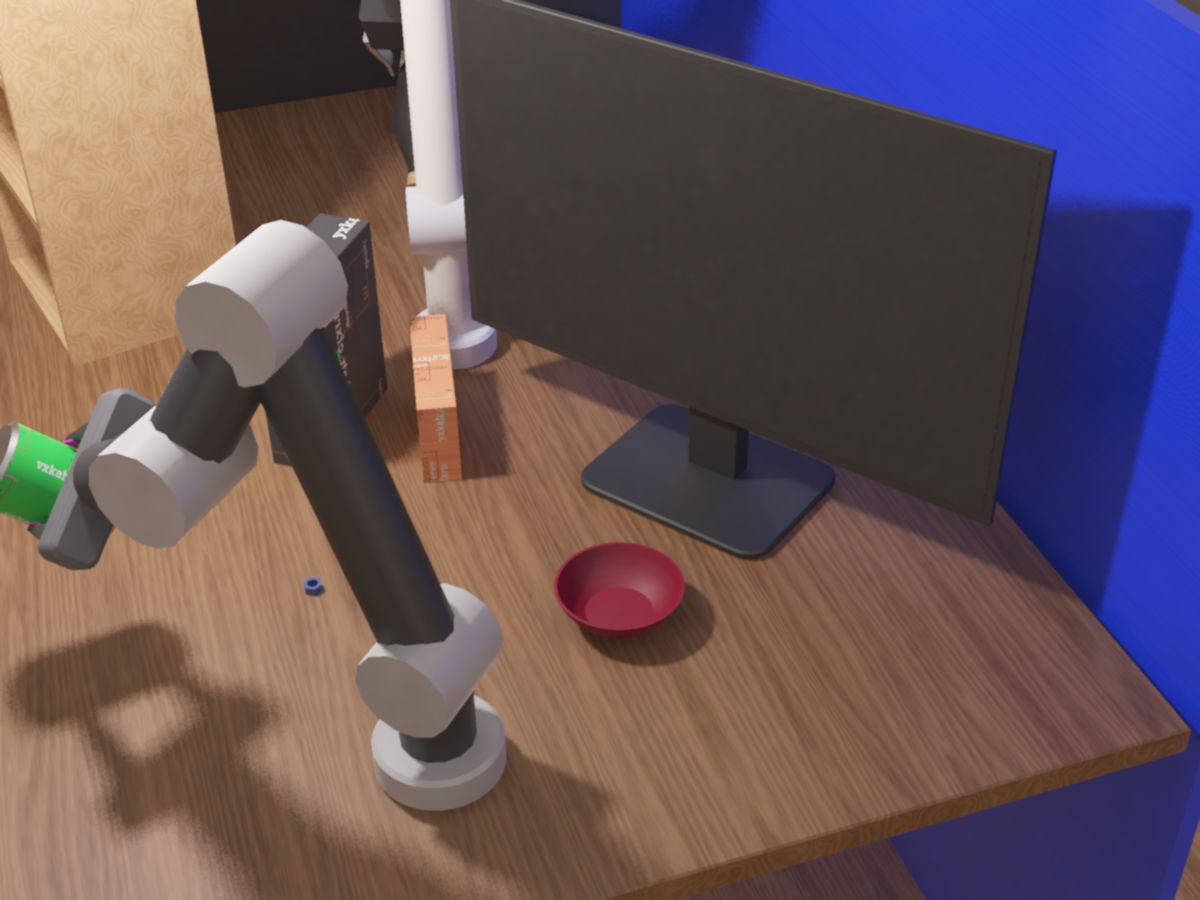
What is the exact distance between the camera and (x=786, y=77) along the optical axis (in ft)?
4.519

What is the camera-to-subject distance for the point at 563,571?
152.8 centimetres

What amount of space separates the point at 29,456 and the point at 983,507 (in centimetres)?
82.2

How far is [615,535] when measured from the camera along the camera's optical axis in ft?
5.313

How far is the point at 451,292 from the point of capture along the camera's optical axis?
1806 mm

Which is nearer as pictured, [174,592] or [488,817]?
[488,817]

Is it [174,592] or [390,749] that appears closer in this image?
[390,749]

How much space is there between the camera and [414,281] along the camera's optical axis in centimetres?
200.0

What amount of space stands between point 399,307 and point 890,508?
2.126 feet

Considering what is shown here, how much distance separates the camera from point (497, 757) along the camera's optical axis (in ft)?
4.433

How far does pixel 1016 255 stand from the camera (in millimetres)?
1330

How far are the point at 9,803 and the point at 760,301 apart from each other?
2.545 ft

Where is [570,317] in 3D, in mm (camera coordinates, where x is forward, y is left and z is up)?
(1677, 30, 134)

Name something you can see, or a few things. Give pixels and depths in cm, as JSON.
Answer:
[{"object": "bowl", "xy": [619, 588], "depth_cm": 155.2}, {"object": "box", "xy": [435, 399], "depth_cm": 164.5}]

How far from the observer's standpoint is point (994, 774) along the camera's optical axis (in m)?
1.371

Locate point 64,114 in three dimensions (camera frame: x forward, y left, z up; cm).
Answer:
(170.4, 55.0, 34.5)

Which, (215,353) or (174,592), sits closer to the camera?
(215,353)

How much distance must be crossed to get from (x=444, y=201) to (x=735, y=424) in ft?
1.314
